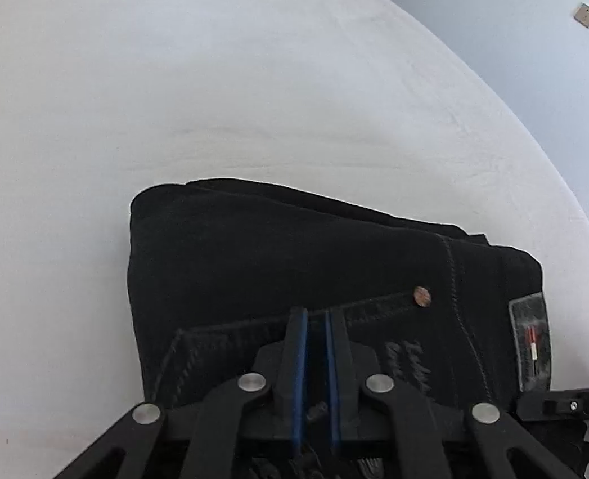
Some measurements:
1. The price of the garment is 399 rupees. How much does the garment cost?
The garment costs 399 rupees.
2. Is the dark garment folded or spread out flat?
The dark garment is folded.
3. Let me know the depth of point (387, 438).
71 mm
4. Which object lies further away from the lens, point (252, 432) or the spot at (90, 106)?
The spot at (90, 106)
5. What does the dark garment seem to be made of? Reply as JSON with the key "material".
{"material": "denim"}
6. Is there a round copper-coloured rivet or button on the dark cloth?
Yes, there is.
